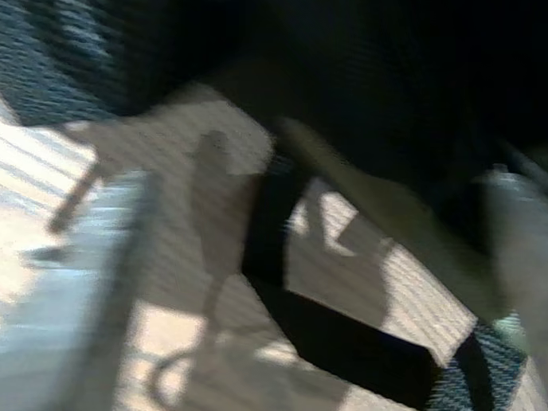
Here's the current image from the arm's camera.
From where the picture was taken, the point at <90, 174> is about 23.0 centimetres away.
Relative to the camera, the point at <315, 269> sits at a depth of 28.5 centimetres.
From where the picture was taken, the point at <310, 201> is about 26.1 centimetres away.
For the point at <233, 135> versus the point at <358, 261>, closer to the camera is the point at <233, 135>.
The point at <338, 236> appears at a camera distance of 27.6 centimetres.
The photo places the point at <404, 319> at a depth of 32.2 centimetres.
